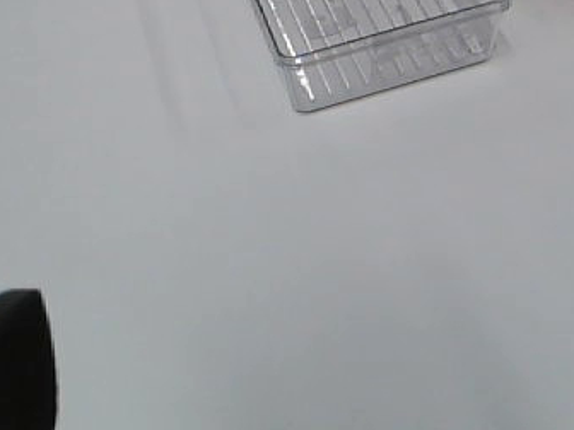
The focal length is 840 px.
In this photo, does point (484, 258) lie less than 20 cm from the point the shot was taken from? no
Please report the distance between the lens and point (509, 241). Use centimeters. 40.9 cm
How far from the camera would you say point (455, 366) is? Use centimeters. 37.7 cm
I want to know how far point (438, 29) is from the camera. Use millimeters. 445 mm
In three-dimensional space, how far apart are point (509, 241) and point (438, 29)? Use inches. 4.8 in
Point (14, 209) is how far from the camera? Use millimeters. 451 mm
